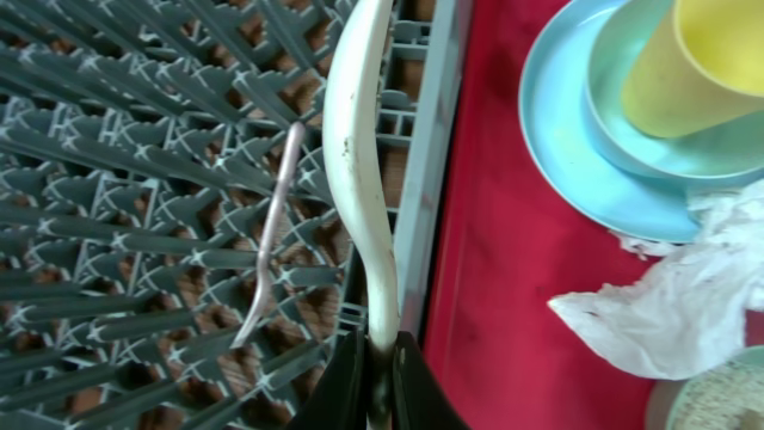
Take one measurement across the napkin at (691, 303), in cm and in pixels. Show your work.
Real size: about 7.2 cm
Edges: (657, 244), (725, 361)
Size in pixels = sqrt((725 - 657)^2 + (361 - 244)^2) = 135 px
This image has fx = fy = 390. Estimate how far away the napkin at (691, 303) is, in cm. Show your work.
Distance = focal length * real size / size in pixels = 390 * 7.2 / 135 = 20.8 cm
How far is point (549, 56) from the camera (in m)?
0.275
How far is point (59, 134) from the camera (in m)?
0.330
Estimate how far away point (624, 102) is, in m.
0.243
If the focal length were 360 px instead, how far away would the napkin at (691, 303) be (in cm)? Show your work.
Distance = focal length * real size / size in pixels = 360 * 7.2 / 135 = 19.2 cm
